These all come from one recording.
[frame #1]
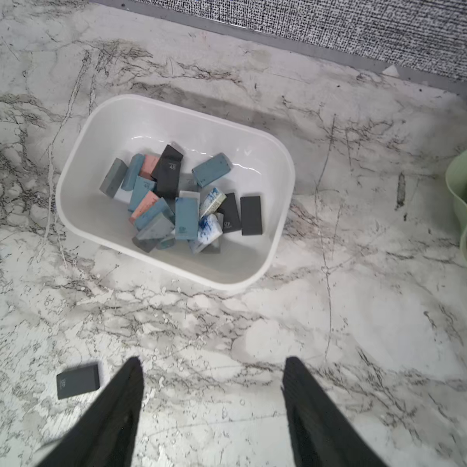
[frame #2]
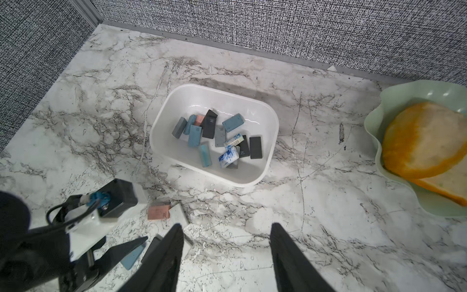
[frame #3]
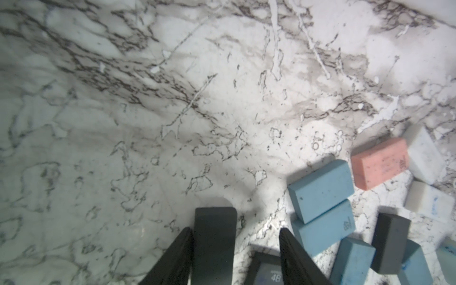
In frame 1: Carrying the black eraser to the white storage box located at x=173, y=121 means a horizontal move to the right in the frame.
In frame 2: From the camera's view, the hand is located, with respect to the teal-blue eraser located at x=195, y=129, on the right.
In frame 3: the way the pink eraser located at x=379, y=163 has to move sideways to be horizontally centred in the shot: left.
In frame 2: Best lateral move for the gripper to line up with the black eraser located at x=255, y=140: right.
